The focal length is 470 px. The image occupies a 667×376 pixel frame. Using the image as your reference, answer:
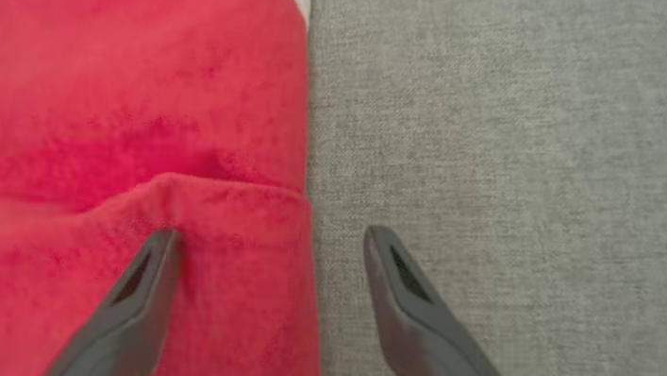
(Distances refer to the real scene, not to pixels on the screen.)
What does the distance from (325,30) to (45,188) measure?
3.79 inches

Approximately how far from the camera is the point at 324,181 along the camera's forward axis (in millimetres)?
134

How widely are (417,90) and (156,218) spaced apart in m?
0.08

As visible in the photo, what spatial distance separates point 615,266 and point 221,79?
10.9 centimetres

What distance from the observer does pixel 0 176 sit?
119 mm

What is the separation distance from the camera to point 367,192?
0.432ft

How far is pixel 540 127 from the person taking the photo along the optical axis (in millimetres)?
132

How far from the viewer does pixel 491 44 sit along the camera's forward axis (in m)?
0.14

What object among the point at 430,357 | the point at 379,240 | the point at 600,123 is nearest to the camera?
the point at 430,357

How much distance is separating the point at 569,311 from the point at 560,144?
4.4 cm

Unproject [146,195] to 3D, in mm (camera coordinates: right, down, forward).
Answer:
(-45, 2, 107)

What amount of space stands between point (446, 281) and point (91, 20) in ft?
0.41

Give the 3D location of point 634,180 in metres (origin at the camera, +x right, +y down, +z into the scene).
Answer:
(0.076, -0.002, 0.125)

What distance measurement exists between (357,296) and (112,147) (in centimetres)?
7.6

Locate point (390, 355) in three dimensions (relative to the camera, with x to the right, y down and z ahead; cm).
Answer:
(1.1, 3.3, 9.1)

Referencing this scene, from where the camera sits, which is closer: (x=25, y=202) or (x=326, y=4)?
(x=25, y=202)

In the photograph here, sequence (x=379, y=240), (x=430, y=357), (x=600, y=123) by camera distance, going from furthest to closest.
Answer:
1. (x=600, y=123)
2. (x=379, y=240)
3. (x=430, y=357)

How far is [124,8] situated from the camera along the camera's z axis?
13.3cm

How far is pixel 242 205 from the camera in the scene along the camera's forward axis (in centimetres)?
10.8

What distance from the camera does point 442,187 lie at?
0.425 ft

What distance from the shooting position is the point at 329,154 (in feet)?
0.45

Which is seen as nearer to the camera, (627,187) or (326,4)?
(627,187)
